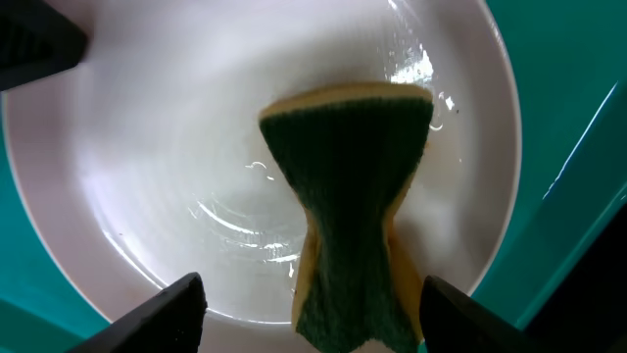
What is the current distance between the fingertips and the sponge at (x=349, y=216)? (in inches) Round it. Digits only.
1
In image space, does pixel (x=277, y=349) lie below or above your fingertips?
below
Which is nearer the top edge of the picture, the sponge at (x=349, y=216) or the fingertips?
the sponge at (x=349, y=216)
